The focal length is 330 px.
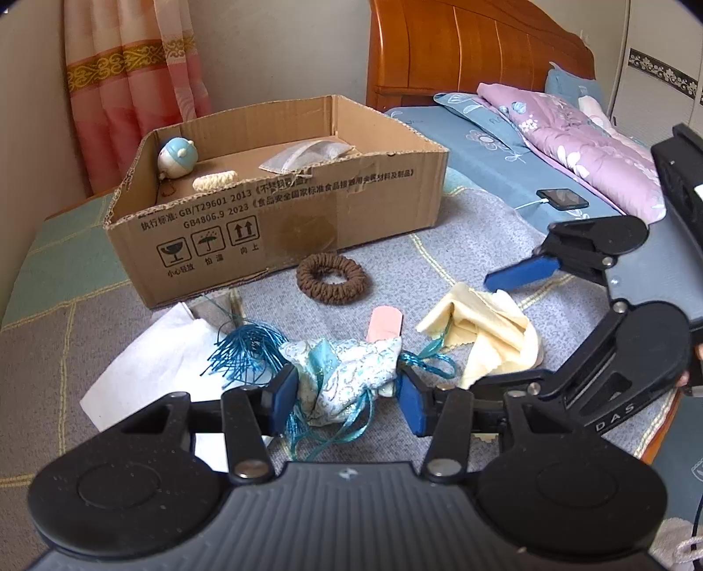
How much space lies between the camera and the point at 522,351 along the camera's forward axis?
176mm

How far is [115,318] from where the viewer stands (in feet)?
0.672

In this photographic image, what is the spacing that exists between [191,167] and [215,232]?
195mm

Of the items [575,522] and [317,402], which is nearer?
[575,522]

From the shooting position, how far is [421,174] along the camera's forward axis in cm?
23.5

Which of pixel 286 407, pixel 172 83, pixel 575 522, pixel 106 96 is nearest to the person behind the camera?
pixel 575 522

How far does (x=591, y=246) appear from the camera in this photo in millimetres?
174

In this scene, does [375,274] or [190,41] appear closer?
[375,274]

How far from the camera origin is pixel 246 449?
0.067m

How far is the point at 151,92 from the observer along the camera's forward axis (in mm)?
511

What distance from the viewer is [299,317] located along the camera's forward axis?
216 mm

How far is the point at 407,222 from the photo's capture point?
26.6 centimetres

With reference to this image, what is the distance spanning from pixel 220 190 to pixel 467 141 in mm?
873

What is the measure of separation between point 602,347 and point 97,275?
373mm

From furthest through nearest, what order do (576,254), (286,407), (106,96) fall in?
(106,96)
(576,254)
(286,407)

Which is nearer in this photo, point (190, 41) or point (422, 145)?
point (422, 145)

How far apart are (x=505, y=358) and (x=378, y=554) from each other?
0.544 ft

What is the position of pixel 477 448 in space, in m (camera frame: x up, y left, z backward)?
(-0.082, -0.069, -0.152)

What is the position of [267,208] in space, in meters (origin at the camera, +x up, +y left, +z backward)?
(0.056, 0.052, -0.202)

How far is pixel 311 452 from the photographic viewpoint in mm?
147

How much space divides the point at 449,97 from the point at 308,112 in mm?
894

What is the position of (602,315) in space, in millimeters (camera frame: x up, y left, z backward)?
(-18, -219, -219)

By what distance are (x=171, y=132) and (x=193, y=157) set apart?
0.201 feet
